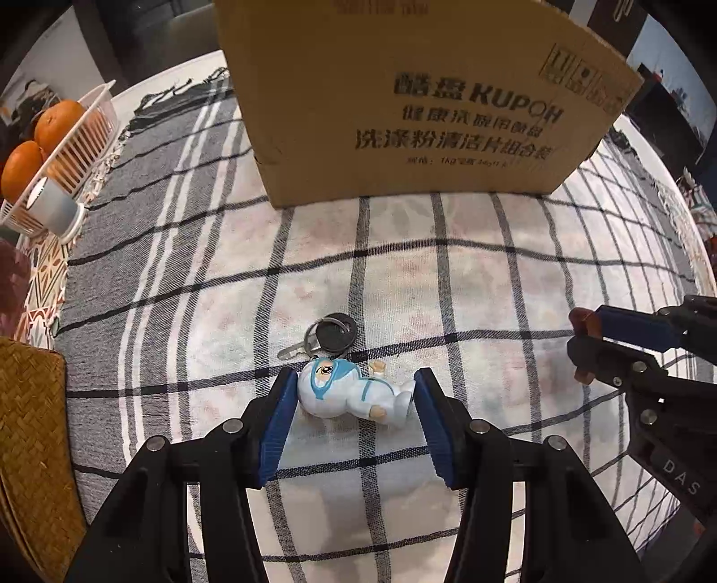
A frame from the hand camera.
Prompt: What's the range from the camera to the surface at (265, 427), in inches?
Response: 3 in

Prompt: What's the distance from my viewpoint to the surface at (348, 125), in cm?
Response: 11 cm

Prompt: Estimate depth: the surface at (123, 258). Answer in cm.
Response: 16 cm

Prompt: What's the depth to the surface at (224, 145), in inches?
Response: 7 in

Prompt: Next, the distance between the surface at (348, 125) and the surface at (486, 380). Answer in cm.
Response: 15 cm

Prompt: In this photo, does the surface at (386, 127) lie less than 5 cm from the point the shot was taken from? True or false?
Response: false

